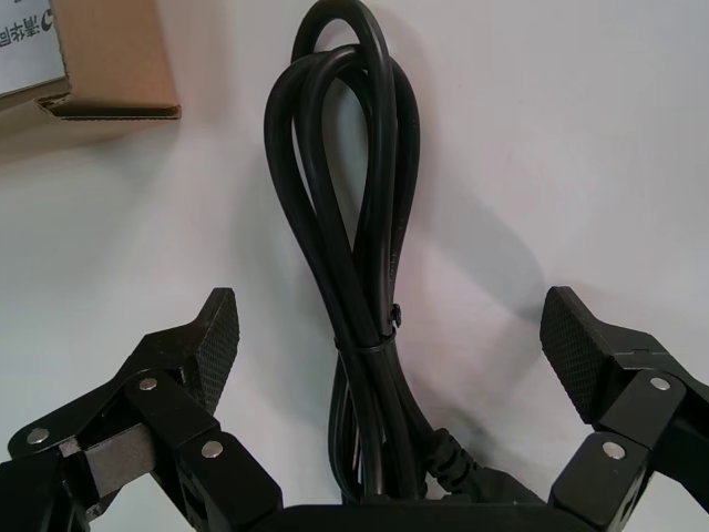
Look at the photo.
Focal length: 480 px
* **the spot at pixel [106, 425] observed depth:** 10.1 centimeters.
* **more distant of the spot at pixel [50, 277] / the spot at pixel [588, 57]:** The spot at pixel [50, 277].
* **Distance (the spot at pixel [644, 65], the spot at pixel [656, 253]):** 5.3 centimeters.
